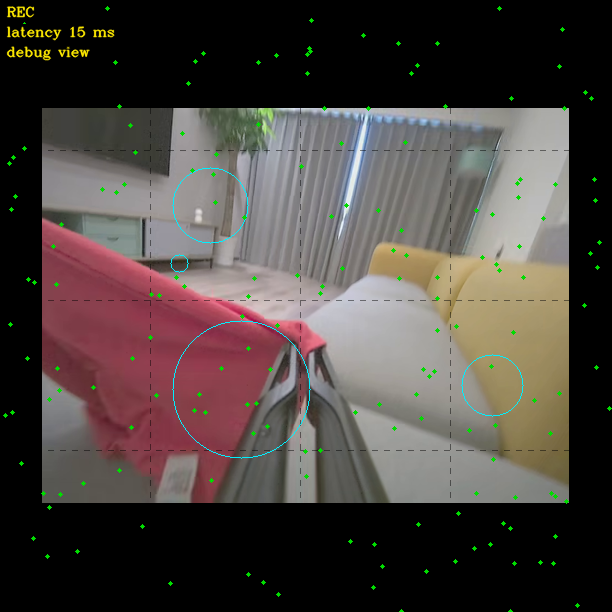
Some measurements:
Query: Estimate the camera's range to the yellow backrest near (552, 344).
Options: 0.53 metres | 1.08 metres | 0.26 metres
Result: 0.53 metres
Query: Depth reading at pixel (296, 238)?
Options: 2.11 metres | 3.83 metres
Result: 3.83 metres
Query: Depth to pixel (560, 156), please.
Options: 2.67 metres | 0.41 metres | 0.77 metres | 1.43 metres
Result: 1.43 metres
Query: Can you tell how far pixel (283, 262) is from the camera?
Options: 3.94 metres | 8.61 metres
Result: 3.94 metres
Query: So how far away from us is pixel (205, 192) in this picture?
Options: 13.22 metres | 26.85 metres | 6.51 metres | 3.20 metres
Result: 3.20 metres
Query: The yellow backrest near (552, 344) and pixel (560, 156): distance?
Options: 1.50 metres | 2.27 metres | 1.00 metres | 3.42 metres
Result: 1.50 metres
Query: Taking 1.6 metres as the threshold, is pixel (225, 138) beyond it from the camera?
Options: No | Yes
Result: Yes
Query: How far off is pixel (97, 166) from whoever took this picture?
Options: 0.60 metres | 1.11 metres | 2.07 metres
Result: 2.07 metres
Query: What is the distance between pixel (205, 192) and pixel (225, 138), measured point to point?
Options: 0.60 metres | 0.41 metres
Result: 0.60 metres
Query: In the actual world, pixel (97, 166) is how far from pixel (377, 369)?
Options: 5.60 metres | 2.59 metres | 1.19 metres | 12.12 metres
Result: 2.59 metres
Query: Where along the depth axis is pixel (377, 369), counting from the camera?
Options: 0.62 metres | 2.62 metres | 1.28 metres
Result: 0.62 metres
